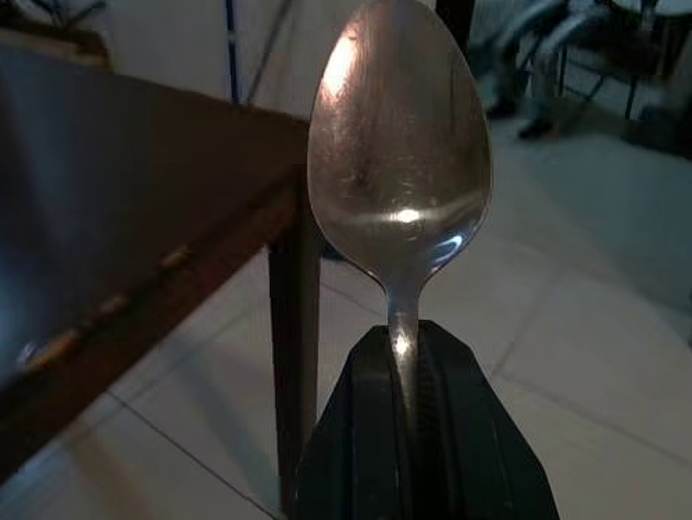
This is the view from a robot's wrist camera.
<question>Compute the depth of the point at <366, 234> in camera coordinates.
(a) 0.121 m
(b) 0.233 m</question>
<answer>a</answer>
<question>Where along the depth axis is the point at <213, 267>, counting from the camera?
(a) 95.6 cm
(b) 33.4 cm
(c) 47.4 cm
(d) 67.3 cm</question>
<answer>b</answer>
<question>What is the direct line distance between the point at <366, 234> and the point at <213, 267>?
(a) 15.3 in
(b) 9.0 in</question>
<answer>b</answer>
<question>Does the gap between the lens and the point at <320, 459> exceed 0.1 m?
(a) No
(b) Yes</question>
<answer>a</answer>
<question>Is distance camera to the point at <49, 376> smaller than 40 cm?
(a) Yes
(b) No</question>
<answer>a</answer>
